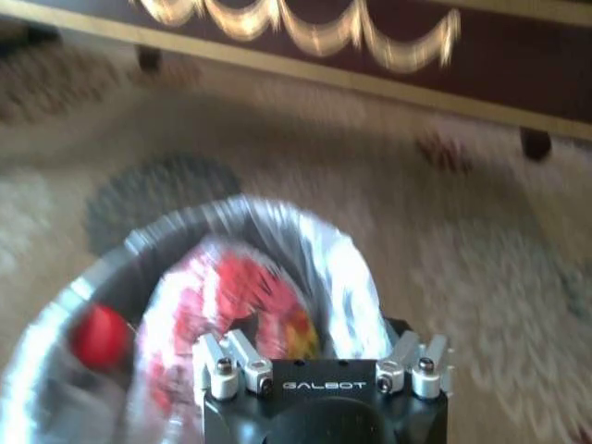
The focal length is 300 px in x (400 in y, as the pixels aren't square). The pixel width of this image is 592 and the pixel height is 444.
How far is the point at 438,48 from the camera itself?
38.8cm

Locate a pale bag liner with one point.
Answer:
(344, 270)

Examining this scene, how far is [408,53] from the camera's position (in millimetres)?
394
